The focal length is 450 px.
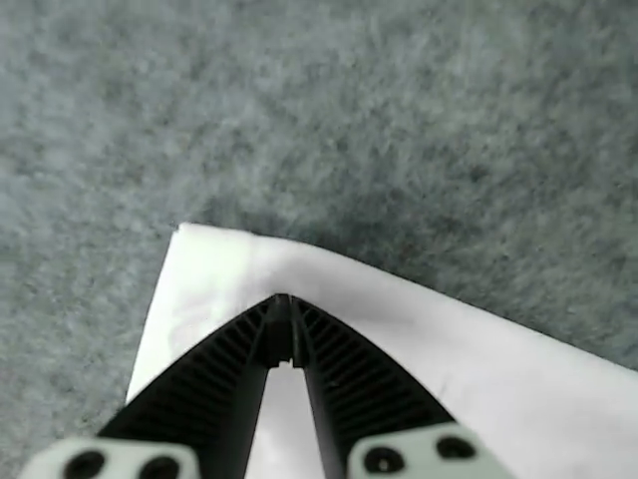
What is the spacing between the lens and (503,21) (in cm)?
9.4

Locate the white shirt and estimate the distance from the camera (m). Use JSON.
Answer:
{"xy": [478, 370], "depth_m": 0.137}

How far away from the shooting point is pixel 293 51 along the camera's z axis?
0.097m

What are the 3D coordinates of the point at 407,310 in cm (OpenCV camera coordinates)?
(2.8, 2.1, 12.7)

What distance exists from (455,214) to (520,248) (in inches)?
0.83

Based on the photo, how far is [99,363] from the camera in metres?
0.144

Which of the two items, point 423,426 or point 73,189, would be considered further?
point 73,189

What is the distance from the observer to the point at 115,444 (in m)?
0.075

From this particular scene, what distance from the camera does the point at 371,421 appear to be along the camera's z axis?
3.29 inches

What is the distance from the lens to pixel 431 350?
5.25 inches

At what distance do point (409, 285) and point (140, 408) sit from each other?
0.074 m

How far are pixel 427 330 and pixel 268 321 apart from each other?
0.154ft

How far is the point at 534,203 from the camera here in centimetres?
11.4

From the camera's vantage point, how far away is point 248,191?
0.371ft

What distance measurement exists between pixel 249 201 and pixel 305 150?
1.9cm

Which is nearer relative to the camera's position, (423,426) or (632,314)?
(423,426)

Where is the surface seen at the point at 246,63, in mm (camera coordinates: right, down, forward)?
(-13, -37, 98)

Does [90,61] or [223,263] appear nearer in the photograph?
[90,61]
